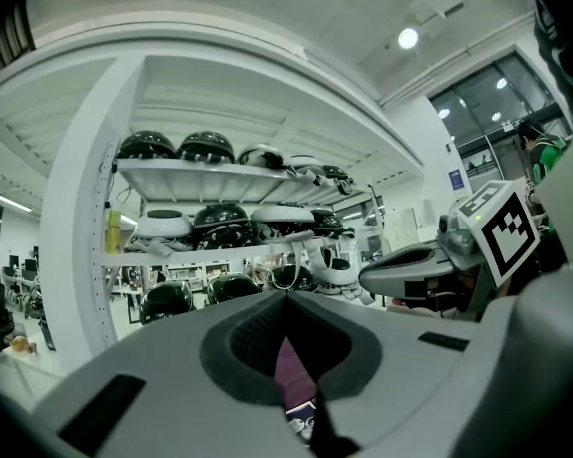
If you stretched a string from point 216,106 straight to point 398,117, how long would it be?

4.74 m

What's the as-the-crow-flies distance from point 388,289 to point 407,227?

4.41 m

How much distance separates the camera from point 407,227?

3.34 m

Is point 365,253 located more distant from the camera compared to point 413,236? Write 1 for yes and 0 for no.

1

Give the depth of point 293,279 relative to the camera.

0.88 m

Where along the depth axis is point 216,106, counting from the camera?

1.21 m

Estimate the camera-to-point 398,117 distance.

3.05 m

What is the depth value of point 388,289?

0.14 m

